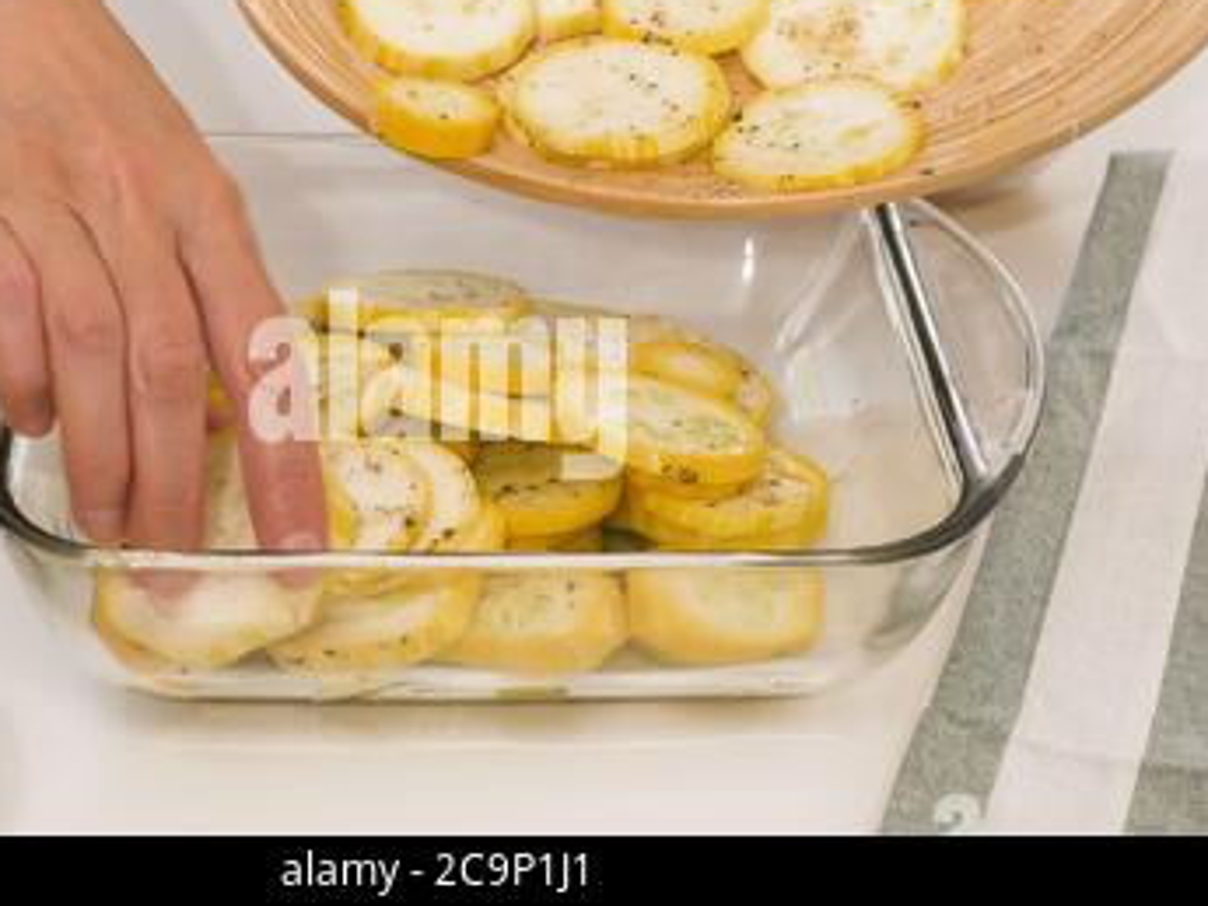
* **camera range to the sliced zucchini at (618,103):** 79.9 cm
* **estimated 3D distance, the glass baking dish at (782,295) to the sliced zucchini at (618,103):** 6.3 cm
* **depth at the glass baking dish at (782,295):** 81.5 cm
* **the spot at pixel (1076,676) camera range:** 73.0 cm
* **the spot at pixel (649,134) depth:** 78.9 cm
